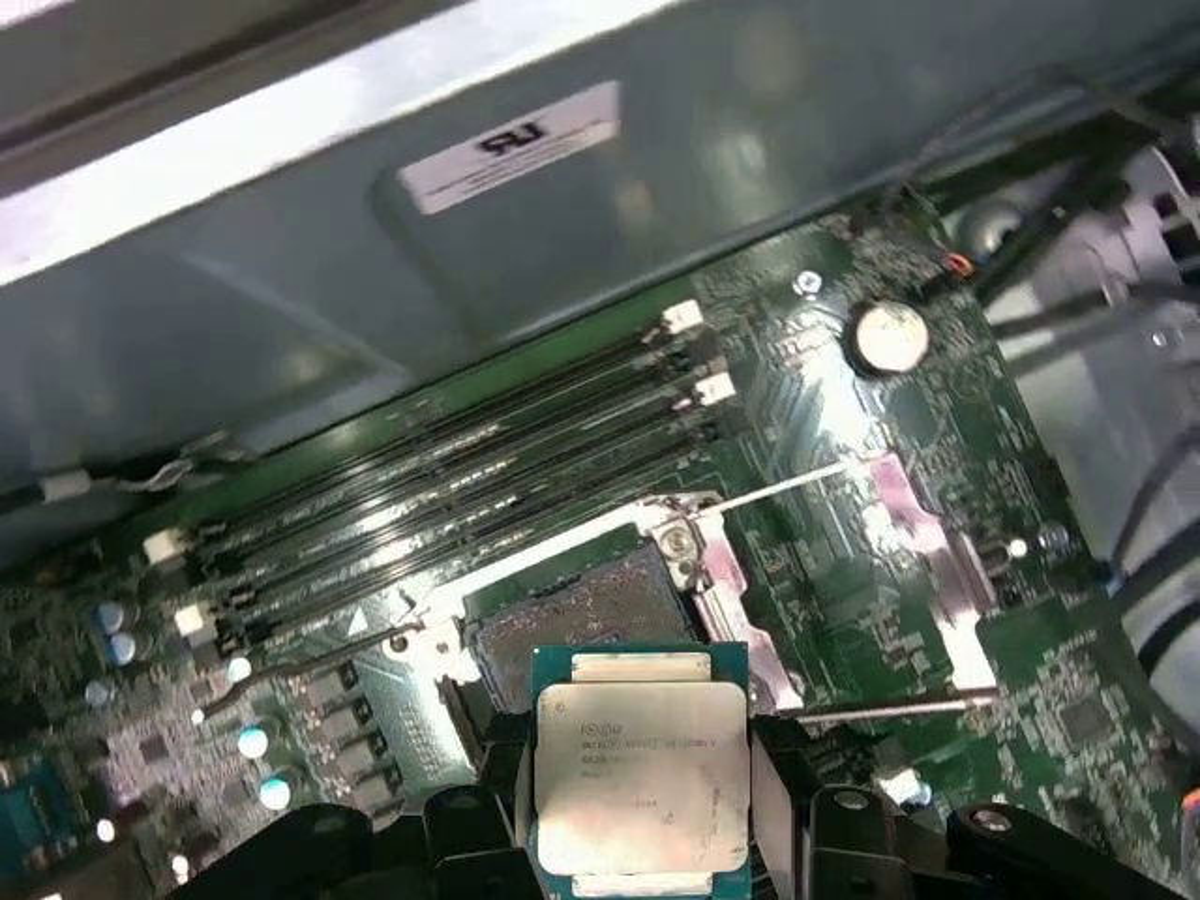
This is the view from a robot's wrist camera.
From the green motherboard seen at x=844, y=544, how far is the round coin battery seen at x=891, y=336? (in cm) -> 6.0
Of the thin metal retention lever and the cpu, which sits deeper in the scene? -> thin metal retention lever
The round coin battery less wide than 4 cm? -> Yes.
